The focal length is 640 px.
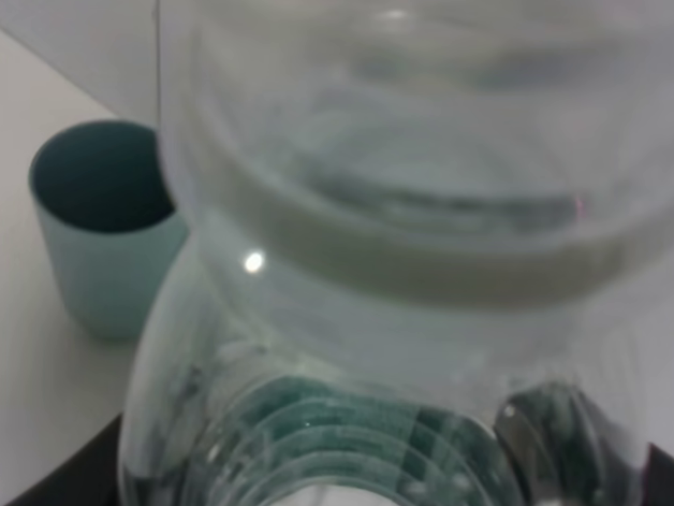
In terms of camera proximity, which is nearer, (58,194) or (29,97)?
(58,194)

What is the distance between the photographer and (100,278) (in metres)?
0.303

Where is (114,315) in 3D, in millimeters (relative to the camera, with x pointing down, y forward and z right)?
(32, 331, -113)

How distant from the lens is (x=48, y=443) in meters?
0.312

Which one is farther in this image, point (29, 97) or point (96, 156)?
point (29, 97)

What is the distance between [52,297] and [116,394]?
70 millimetres

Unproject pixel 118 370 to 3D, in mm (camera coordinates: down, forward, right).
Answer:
(61, 341, -115)

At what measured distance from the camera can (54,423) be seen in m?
0.318

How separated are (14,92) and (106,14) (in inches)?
3.25

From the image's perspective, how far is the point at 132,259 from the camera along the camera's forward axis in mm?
292

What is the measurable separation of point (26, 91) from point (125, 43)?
78 mm

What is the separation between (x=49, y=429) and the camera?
316 mm

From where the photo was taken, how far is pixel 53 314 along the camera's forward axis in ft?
1.158

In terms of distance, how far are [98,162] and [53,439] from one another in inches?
5.35

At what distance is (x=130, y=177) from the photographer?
0.338 meters

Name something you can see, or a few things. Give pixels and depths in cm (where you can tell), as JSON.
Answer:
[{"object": "teal cup", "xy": [104, 225], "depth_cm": 35.1}, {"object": "bottle", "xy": [393, 264]}]

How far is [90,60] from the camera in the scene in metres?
0.460
